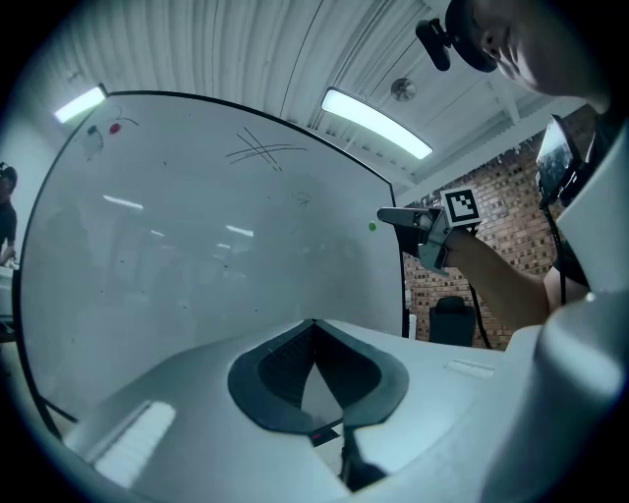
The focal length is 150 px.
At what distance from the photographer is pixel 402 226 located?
284 mm

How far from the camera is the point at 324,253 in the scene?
1.174 ft

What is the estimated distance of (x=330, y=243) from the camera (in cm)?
37.4

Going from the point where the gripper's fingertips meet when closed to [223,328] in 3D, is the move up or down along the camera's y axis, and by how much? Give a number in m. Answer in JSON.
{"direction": "down", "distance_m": 0.086}

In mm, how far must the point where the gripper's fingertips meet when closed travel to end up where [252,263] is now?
203

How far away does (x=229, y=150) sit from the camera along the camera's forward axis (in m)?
0.277

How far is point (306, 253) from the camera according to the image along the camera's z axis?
33.2 centimetres

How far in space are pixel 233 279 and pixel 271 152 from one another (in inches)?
12.49

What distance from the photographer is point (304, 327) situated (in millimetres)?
96

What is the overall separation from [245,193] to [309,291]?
0.251 m

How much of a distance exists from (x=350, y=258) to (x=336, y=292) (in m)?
0.101

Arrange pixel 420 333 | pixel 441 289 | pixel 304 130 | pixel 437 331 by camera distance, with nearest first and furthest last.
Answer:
pixel 304 130, pixel 437 331, pixel 441 289, pixel 420 333

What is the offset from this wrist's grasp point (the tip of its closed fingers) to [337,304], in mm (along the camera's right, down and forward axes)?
(48, 82, 240)

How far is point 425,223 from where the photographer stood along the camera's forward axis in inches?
9.08

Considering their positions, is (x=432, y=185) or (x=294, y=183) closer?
(x=294, y=183)

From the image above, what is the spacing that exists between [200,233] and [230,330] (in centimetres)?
18.2

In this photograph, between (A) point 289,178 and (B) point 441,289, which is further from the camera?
(B) point 441,289

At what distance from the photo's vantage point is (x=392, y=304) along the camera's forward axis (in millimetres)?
471

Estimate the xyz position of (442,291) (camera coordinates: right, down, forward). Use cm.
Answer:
(155.9, 51.5, 144.9)

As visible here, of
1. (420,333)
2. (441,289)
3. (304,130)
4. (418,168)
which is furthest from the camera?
(418,168)

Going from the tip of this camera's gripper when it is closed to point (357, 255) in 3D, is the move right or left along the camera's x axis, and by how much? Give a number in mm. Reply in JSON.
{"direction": "right", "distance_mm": 113}

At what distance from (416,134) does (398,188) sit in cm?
137.9

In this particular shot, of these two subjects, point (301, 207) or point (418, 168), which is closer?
point (301, 207)

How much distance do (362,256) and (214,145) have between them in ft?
1.572

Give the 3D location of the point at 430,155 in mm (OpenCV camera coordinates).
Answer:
(1620, -1308, 1556)

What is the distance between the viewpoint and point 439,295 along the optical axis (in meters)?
1.474

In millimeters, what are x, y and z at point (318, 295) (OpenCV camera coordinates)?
(9, 105, 328)
